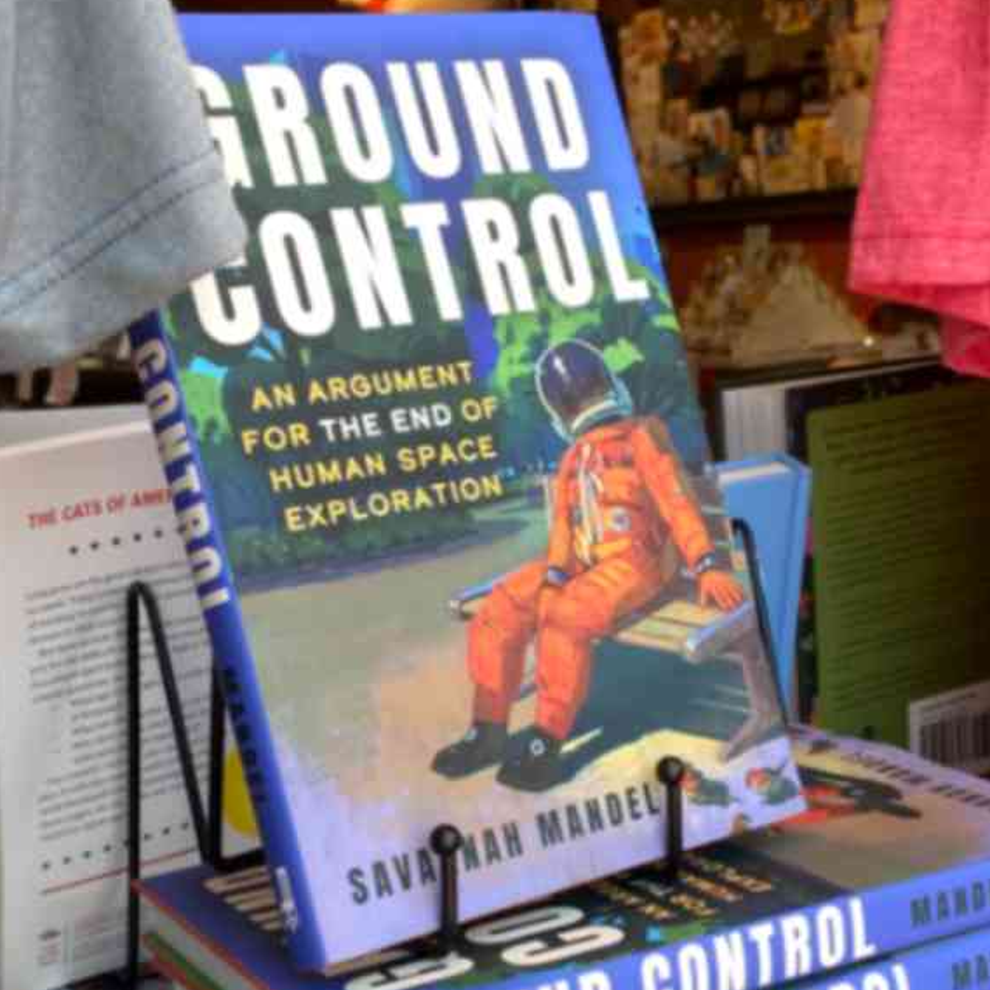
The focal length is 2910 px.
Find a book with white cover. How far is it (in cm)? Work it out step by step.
Location: (75, 691)
Endpoints: (70, 980), (75, 437)
Size in pixels = √((75 − 70)² + (980 − 437)²) = 543 px
Actual size ≈ 15.8 cm
Depth = focal length × actual size / size in pixels = 2910 × 15.8 / 543 = 84.7 cm
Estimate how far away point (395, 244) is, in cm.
71.9
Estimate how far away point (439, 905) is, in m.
0.69
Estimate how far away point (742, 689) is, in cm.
74.7
